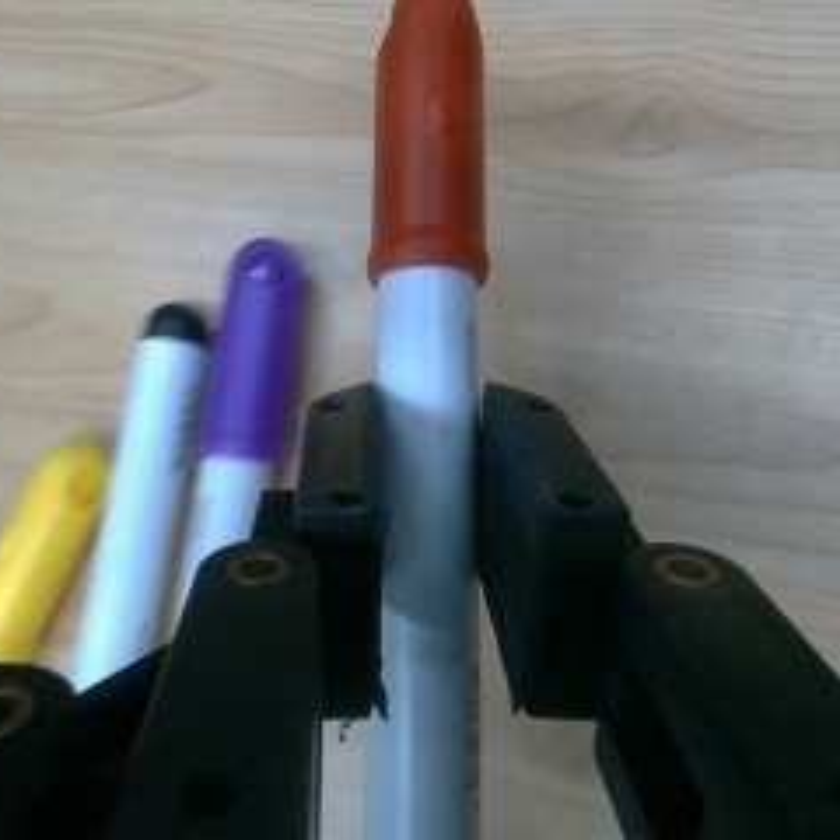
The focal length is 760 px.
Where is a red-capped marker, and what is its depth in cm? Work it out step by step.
Pixel: (425, 264)
Endpoints: (382, 419), (473, 420)
Size in the image = √((473 - 382)² + (420 - 419)²) = 91 px
Actual size ≈ 1.2 cm
Distance from the camera = focal length × actual size / size in the image = 760 × 1.2 / 91 = 10.0 cm
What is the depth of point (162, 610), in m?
0.153
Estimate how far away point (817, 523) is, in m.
0.135
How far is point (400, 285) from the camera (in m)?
0.105
